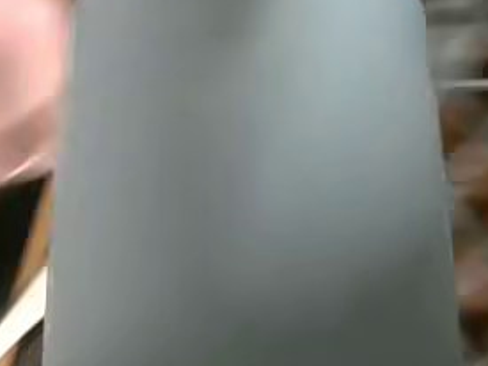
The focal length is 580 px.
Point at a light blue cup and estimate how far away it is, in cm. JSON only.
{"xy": [247, 189], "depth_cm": 7.3}
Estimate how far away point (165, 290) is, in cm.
7.1
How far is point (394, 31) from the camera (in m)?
0.090
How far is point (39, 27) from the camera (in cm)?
33.9
